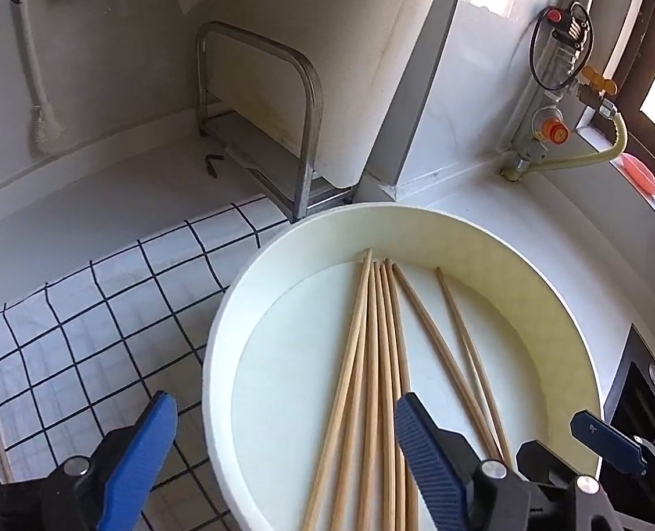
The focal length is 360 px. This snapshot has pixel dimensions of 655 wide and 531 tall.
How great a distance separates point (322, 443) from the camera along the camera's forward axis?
206 millimetres

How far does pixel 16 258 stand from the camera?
0.886ft

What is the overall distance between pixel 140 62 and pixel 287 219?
26.1 centimetres

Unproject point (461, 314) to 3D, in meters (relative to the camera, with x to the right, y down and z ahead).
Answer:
(0.114, 0.039, 0.286)

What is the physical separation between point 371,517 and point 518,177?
0.520m

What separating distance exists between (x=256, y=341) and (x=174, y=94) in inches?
13.17

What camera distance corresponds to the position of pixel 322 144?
0.280 meters

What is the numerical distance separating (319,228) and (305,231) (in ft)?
0.046

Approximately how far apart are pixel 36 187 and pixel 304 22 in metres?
0.348

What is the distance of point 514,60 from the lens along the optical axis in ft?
1.083

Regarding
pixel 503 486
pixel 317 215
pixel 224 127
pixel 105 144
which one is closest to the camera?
pixel 503 486

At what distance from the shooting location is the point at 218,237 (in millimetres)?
289

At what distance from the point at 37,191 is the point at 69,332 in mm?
218

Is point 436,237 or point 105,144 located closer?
point 436,237

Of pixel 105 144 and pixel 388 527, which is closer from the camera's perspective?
pixel 388 527

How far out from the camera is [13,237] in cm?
28.3

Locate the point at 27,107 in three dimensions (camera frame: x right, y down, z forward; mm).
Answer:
(-312, -187, 254)

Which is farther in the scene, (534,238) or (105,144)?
(534,238)

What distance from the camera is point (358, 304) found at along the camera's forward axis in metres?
0.267

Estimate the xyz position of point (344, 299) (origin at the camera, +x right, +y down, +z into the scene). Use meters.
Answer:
(0.013, 0.026, 0.279)

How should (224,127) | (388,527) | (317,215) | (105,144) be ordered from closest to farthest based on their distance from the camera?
1. (388,527)
2. (317,215)
3. (105,144)
4. (224,127)

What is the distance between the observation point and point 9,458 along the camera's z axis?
156 mm

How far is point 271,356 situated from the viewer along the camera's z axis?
0.778 feet
